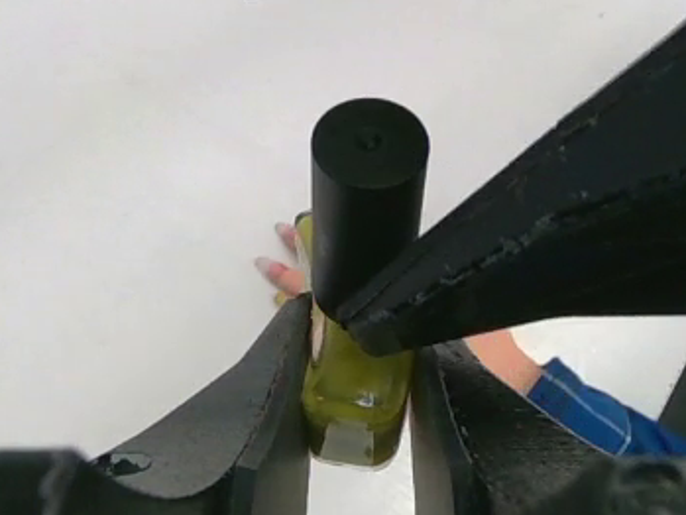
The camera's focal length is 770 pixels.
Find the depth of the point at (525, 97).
Maybe 58.3 cm.

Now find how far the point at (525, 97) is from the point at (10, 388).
~41.0 cm

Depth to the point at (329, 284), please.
Around 11.3 cm.

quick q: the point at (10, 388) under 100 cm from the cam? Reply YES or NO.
YES

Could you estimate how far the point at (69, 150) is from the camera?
It's roughly 55.9 cm from the lens.

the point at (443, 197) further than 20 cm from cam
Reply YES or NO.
YES

